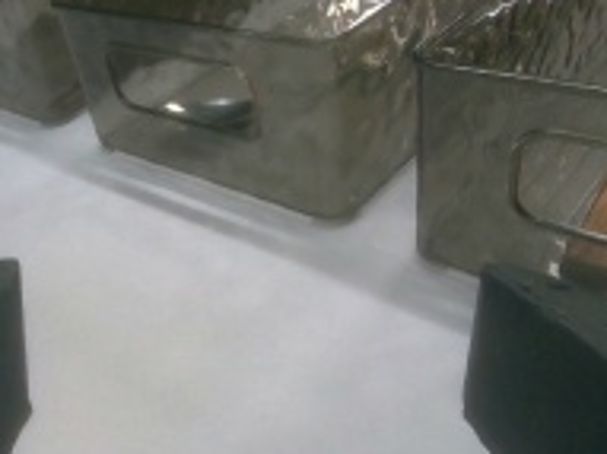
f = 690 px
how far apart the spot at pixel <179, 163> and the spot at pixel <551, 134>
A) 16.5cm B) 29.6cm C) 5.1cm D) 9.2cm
A) 16.5cm
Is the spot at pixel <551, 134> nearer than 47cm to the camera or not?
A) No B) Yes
B) Yes
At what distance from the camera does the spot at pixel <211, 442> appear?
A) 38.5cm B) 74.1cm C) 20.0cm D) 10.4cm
C) 20.0cm
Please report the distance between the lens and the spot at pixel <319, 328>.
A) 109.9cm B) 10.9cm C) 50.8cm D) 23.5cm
D) 23.5cm
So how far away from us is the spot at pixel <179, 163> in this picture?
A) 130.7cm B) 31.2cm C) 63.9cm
B) 31.2cm
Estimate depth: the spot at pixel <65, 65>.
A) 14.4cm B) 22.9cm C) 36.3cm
C) 36.3cm
